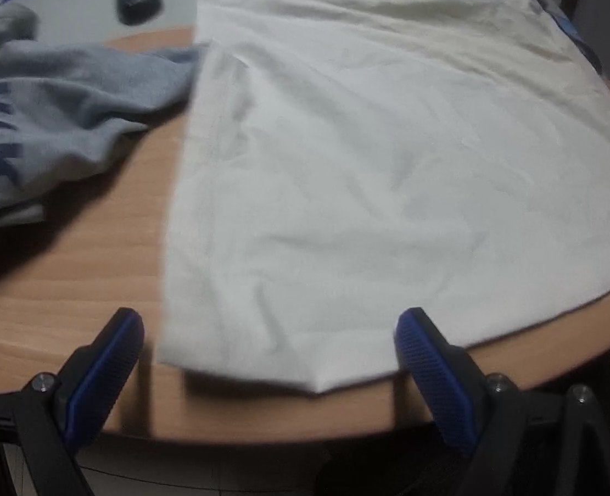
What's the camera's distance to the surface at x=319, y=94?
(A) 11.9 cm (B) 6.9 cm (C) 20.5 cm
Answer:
(C) 20.5 cm
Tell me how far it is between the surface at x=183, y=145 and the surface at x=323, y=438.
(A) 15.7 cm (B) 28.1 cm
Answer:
(A) 15.7 cm
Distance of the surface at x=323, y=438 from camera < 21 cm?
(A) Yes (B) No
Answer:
(A) Yes
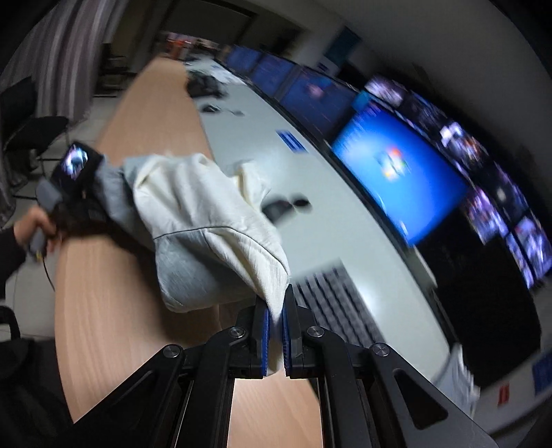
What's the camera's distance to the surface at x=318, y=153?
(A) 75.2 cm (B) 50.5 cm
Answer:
(A) 75.2 cm
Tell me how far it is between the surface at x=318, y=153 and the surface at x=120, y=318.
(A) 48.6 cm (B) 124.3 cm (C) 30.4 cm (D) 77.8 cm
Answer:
(D) 77.8 cm
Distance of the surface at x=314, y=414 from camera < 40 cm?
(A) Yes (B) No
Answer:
(A) Yes
